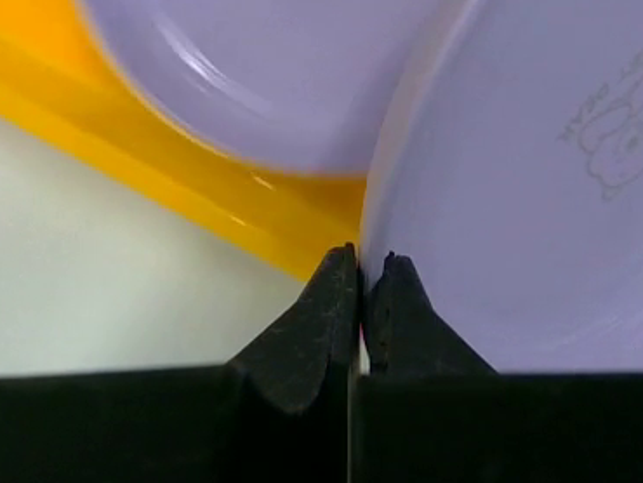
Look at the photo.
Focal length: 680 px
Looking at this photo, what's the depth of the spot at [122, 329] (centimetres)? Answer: approx. 36 cm
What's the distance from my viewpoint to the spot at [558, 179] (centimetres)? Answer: approx. 15 cm
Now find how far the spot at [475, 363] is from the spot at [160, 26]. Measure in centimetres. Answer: approx. 23 cm
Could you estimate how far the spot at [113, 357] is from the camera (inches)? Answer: approx. 14 in
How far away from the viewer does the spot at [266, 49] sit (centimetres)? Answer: approx. 28 cm
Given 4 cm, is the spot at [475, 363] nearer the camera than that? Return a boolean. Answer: false
